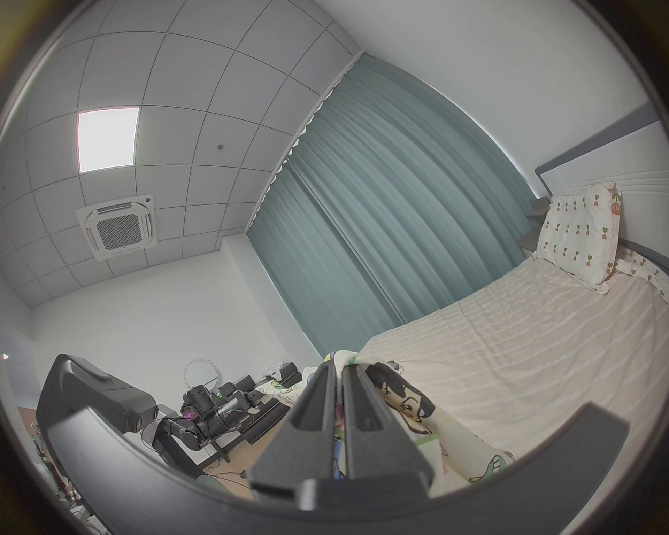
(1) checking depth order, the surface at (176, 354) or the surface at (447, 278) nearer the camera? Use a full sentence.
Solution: In the depth comparison of the surface at (176, 354) and the surface at (447, 278), the closer one is the surface at (447, 278).
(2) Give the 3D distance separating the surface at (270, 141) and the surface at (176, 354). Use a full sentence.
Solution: In the real scene, the surface at (270, 141) and the surface at (176, 354) are separated by 3.07 m, point to point.
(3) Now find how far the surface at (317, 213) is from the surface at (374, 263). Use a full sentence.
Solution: The surface at (317, 213) lies at a distance from the surface at (374, 263) of about 0.92 m.
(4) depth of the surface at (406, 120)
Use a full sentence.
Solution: The z-distance from the camera to the surface at (406, 120) is 1.29 m.
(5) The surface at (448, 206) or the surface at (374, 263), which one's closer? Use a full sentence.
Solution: The nearer to the camera, of the surface at (374, 263) and the surface at (448, 206), is the surface at (448, 206).
